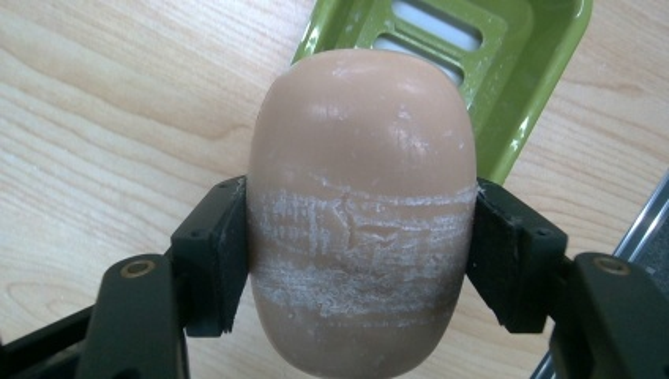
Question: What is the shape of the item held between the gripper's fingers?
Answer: A rounded oblong

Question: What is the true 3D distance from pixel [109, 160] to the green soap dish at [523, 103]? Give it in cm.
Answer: 18.5 cm.

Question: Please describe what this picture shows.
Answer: A black two-fingered gripper holds a smooth tan bar resembling soap, marked with whitish residue, above a light wood-grained surface on which a green slotted dish rests.

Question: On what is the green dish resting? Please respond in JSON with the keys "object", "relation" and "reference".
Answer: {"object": "green dish", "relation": "on", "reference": "light wood-grained surface"}

